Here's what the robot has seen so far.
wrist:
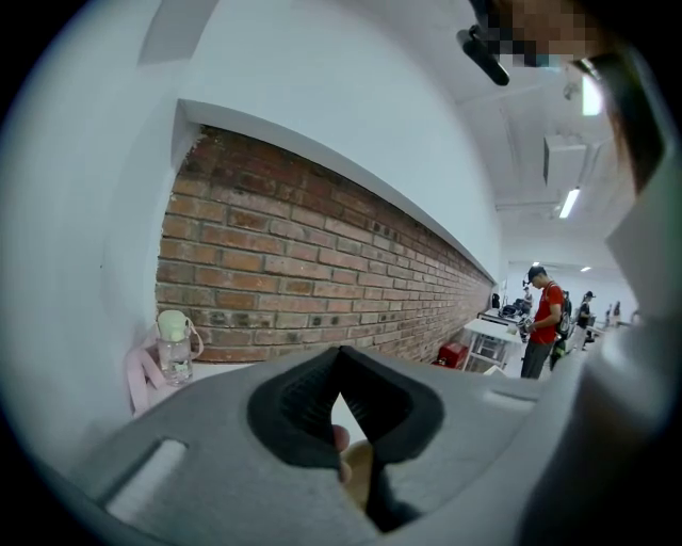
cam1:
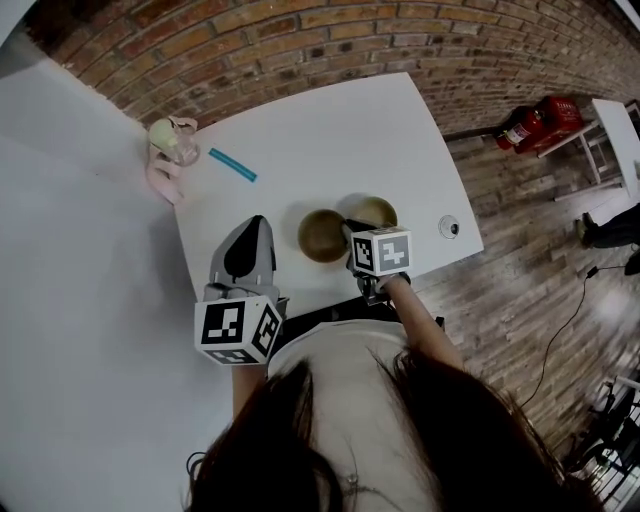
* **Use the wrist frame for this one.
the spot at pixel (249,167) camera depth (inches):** 15.4
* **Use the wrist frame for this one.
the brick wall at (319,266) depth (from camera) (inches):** 21.7
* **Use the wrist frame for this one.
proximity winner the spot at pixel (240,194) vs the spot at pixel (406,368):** spot at pixel (406,368)
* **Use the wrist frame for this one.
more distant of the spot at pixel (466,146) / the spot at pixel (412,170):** spot at pixel (466,146)
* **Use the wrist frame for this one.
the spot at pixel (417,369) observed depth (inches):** 2.8
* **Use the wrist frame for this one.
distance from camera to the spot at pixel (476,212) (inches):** 47.2
